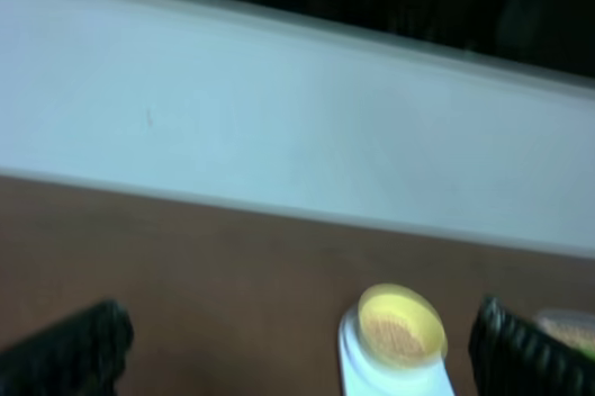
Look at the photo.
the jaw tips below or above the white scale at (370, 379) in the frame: Above.
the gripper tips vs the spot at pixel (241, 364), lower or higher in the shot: Higher.
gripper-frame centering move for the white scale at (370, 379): 86 mm right and 349 mm down.
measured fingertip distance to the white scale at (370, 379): 435 mm.
